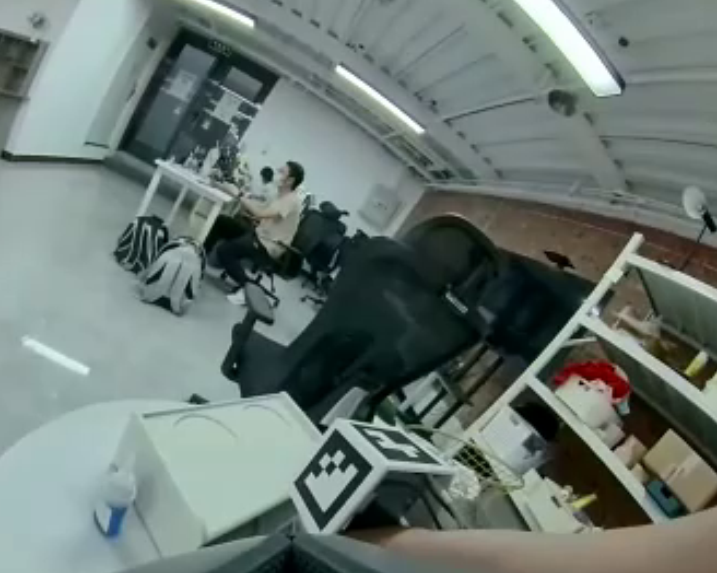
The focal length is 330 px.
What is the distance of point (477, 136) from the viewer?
3.925m

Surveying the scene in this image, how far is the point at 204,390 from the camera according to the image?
4.543 feet

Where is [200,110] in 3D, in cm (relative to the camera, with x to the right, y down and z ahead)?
(-213.0, -267.4, 439.6)

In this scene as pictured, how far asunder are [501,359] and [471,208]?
2.651 meters

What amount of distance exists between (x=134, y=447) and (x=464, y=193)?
5.001 metres

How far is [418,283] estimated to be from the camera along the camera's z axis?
0.804 metres

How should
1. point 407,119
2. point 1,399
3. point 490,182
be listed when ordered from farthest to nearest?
point 490,182
point 407,119
point 1,399

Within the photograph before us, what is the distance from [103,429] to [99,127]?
4.993 m

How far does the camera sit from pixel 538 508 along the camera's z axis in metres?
1.130

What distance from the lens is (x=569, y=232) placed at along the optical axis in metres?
2.893

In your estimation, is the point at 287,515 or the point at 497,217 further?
the point at 497,217

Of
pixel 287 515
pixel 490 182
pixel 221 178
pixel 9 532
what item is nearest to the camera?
pixel 9 532

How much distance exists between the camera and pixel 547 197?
3223 mm

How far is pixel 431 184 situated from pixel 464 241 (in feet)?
15.722

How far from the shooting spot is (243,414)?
36.4 centimetres

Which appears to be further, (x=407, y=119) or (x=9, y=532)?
(x=407, y=119)

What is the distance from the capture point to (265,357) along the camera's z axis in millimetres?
960

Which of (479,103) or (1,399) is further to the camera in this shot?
(479,103)

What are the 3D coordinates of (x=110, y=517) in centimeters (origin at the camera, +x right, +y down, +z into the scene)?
(-19.7, 18.0, 17.4)

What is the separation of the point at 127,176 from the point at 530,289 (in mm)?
5030

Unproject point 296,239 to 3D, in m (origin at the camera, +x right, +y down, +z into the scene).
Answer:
(-0.553, -0.440, 3.046)

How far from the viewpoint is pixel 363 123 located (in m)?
4.779

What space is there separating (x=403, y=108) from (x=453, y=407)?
3.156 m
